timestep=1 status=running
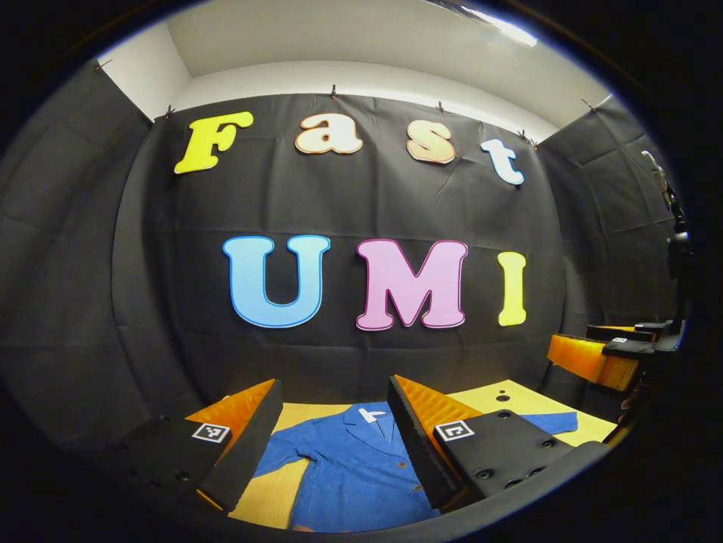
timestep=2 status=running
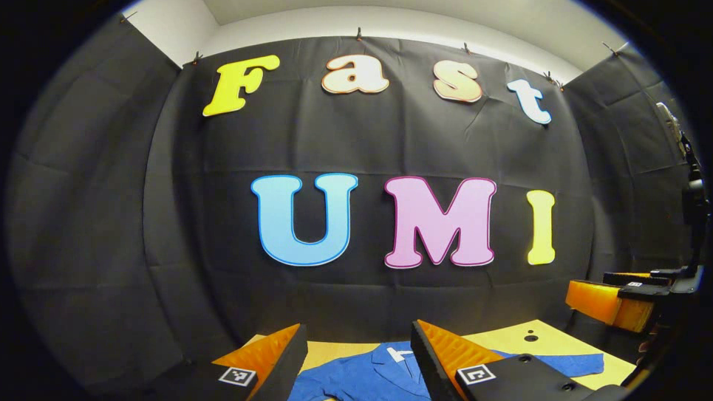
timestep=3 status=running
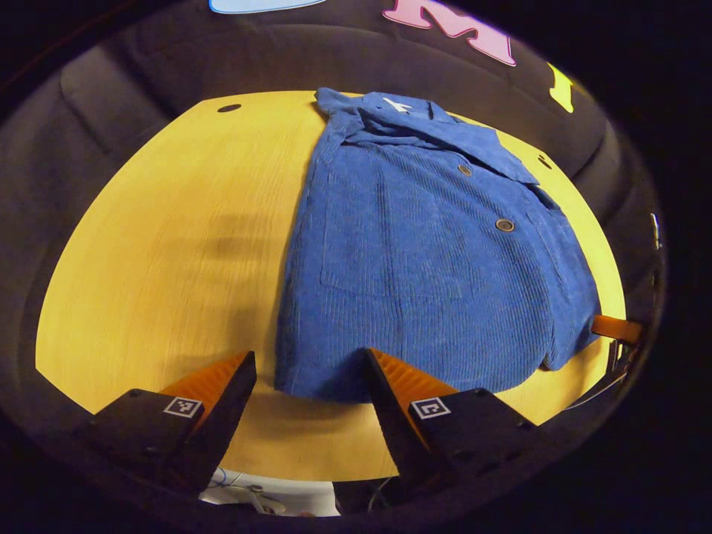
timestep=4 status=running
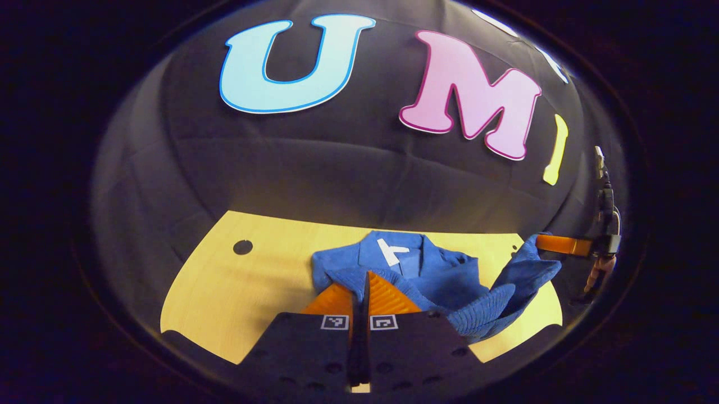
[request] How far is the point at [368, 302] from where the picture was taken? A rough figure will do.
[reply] 9 centimetres
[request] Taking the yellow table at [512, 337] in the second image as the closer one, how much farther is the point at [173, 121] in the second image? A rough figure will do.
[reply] 15 centimetres
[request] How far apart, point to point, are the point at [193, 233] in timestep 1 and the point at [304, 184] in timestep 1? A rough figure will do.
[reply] 43 centimetres
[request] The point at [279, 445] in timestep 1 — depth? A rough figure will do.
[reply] 44 centimetres
